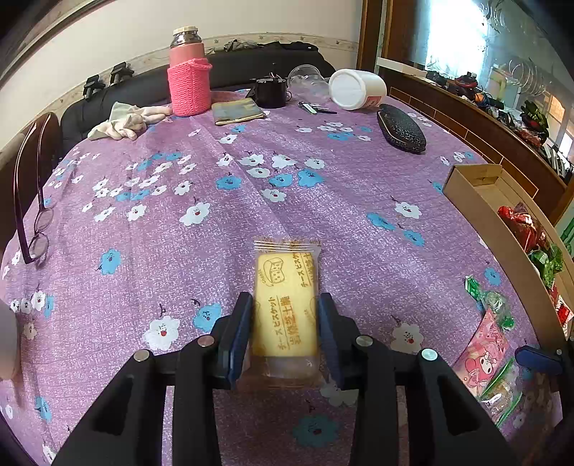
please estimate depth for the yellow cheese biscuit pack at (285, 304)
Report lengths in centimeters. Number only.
11.6
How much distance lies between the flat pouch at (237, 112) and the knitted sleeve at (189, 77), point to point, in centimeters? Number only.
11.9
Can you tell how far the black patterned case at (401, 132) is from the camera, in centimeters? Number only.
24.5
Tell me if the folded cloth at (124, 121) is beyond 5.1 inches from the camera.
yep
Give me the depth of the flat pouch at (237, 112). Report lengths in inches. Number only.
12.7
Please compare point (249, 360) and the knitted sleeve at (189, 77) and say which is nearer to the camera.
point (249, 360)
